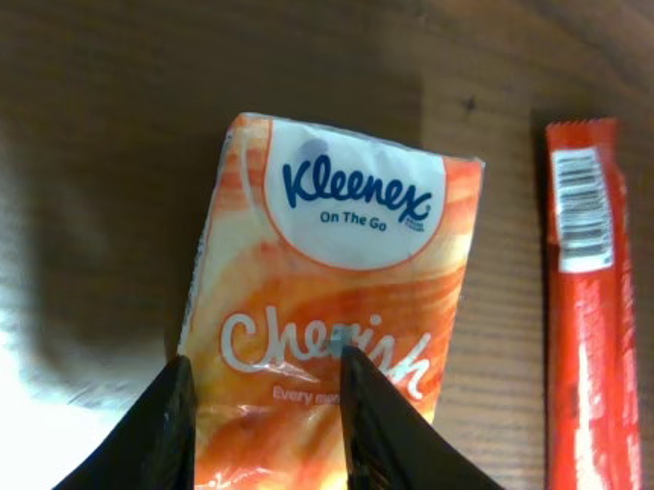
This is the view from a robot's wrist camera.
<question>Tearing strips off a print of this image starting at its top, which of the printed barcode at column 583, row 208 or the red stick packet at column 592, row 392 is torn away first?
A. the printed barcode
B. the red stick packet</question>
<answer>A</answer>
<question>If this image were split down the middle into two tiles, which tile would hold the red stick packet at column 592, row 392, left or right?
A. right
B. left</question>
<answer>A</answer>
